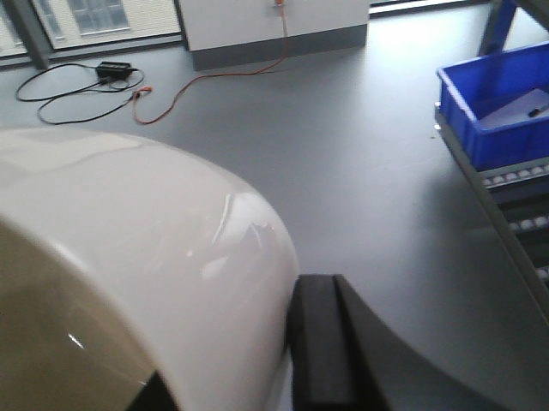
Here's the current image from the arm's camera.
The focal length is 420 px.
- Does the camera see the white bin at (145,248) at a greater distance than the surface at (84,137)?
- no
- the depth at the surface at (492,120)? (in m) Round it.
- 2.69 metres
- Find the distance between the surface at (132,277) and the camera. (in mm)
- 76 millimetres
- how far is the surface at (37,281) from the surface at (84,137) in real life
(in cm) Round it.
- 7 centimetres
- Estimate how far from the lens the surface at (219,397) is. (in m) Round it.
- 0.08 metres
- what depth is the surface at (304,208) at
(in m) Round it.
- 1.50 metres
